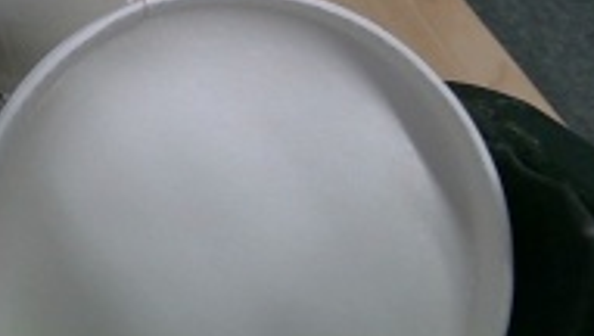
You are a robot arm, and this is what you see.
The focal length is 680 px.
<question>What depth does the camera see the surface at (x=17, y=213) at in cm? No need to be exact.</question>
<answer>The estimated depth of the surface at (x=17, y=213) from the camera is 8 cm.</answer>
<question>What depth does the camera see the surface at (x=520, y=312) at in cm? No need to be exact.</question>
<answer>The estimated depth of the surface at (x=520, y=312) from the camera is 9 cm.</answer>
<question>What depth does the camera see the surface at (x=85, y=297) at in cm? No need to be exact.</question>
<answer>The estimated depth of the surface at (x=85, y=297) from the camera is 8 cm.</answer>
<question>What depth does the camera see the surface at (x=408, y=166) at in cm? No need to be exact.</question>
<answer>The estimated depth of the surface at (x=408, y=166) from the camera is 9 cm.</answer>
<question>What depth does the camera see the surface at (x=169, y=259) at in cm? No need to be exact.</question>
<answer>The estimated depth of the surface at (x=169, y=259) from the camera is 8 cm.</answer>
